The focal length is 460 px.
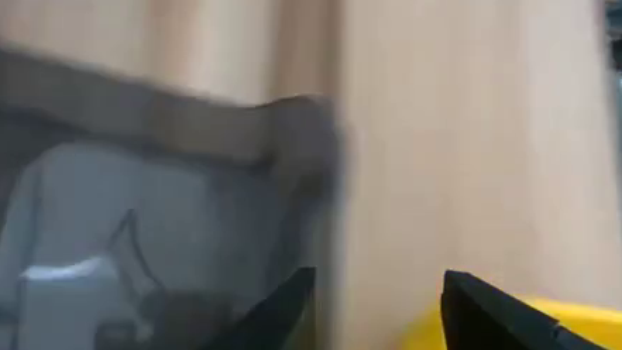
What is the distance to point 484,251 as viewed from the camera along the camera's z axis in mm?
244

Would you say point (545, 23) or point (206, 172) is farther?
point (545, 23)

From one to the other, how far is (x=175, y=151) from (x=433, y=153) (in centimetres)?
14.5

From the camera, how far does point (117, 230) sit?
0.243 metres

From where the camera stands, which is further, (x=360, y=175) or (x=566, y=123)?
(x=566, y=123)

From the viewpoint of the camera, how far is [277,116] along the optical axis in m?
0.285

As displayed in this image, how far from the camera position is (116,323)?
0.230 metres

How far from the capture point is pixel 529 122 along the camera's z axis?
11.05 inches

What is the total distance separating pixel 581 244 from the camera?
0.862ft

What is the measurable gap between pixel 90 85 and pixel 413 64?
182mm

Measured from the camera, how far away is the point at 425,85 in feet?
0.879

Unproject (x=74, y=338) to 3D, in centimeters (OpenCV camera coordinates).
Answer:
(-11.4, 7.9, 22.3)

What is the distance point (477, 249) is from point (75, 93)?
0.234 metres

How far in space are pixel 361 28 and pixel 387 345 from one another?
17.5 centimetres

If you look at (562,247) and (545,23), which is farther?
(545,23)

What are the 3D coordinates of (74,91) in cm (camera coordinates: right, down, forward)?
(-12.7, -4.5, 25.8)

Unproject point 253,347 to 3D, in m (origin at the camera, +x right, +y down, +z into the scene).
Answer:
(-0.008, 0.025, 0.065)

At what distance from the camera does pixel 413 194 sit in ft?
0.804

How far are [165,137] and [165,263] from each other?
0.070 meters

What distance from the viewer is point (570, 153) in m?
0.282

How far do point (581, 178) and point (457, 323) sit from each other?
0.780 feet
